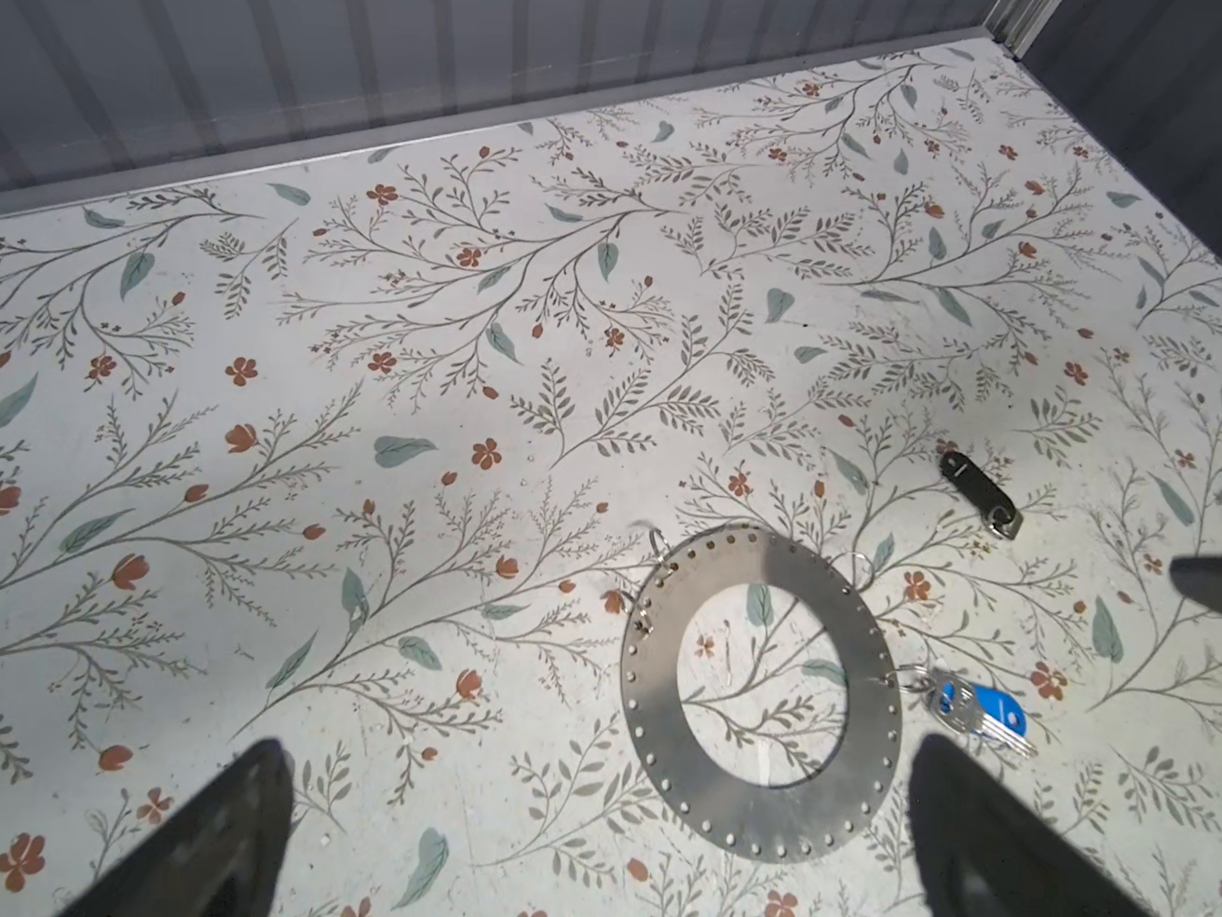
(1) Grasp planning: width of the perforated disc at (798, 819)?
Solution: The perforated disc at (798, 819): about 13.7 centimetres.
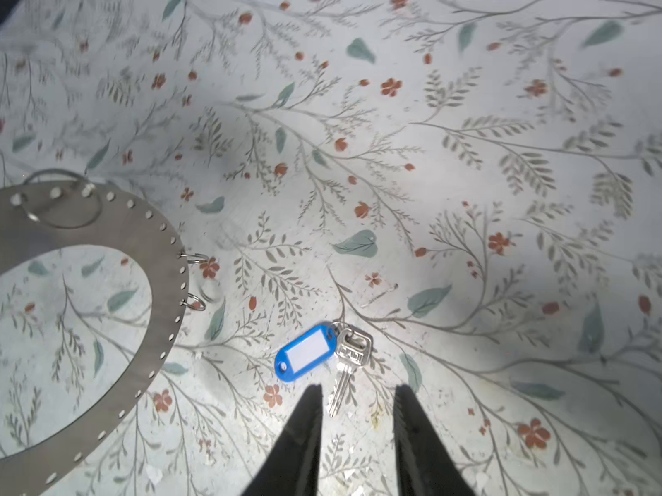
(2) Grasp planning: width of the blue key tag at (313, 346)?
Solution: The blue key tag at (313, 346): about 2.2 centimetres.
